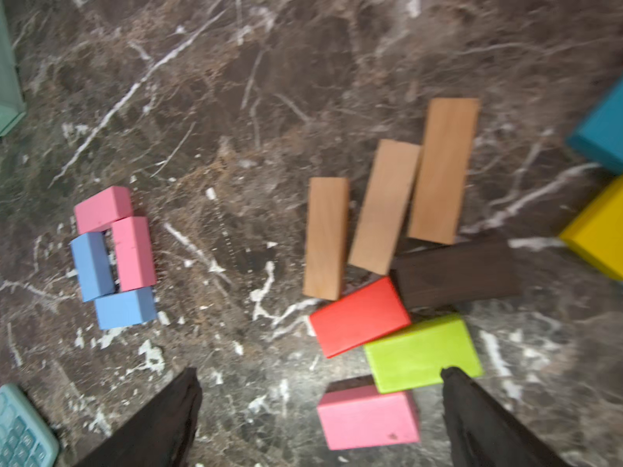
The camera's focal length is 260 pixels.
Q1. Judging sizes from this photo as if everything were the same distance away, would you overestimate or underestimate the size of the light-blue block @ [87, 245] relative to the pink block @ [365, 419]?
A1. Underestimate

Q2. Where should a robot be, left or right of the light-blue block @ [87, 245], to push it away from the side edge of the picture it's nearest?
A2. Left

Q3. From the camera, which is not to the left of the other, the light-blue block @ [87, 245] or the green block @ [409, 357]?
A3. The green block

